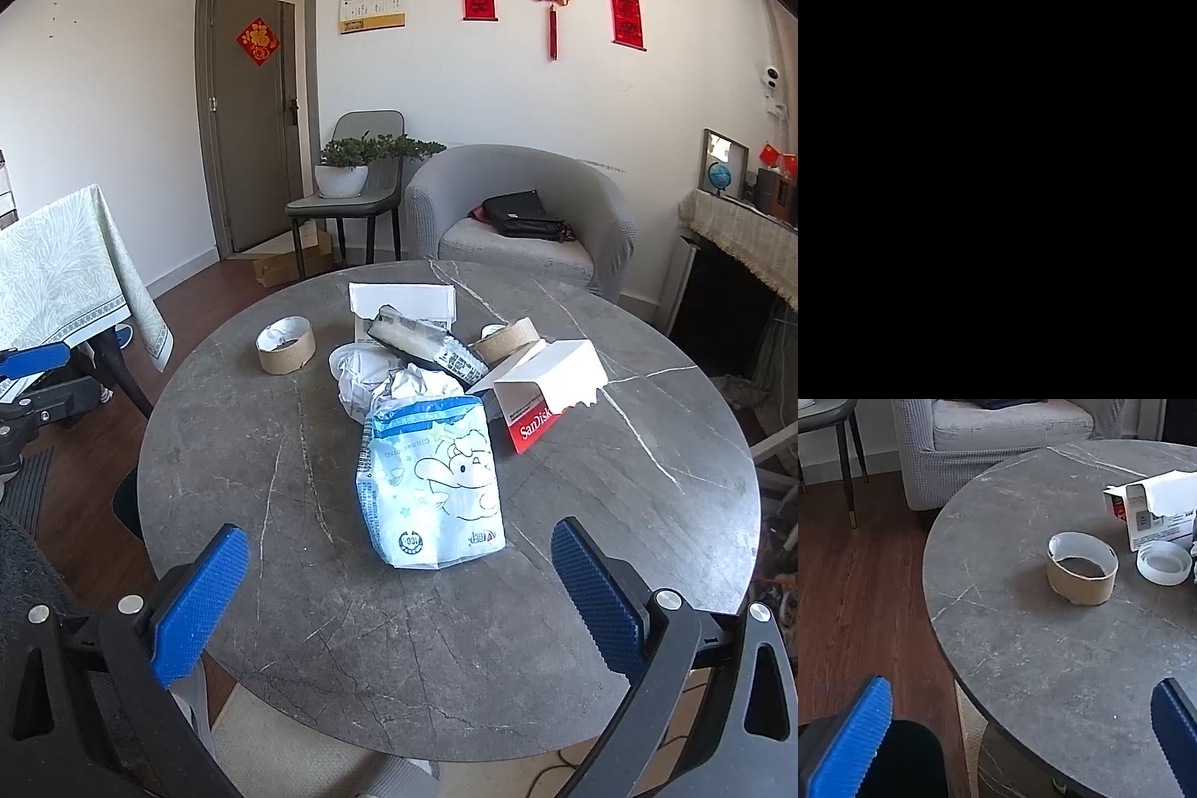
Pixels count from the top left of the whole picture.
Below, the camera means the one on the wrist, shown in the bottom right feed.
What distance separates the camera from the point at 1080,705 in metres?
0.19

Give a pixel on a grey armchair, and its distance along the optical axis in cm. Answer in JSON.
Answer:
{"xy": [1006, 403], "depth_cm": 117.3}

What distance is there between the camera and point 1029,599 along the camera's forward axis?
10.02 inches

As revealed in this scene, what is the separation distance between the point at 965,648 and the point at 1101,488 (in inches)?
9.14

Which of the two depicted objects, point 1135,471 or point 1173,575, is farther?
point 1135,471

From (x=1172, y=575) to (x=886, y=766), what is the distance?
467mm

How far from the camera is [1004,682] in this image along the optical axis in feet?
0.68

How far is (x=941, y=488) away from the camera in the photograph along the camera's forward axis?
115.1cm

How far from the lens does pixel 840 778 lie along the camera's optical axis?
0.08 meters

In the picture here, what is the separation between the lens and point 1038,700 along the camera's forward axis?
19.7 cm

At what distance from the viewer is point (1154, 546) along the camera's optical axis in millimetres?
279

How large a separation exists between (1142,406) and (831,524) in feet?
4.62

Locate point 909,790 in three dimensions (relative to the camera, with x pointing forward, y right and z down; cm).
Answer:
(57.9, -14.1, 30.7)

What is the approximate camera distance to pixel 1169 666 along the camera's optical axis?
0.21m

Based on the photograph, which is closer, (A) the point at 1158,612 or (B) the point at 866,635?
(A) the point at 1158,612

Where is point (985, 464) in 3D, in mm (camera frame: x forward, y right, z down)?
(1117, -38, -386)

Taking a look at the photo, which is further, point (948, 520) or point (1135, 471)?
point (1135, 471)

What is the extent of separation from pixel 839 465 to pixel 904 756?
1.53m
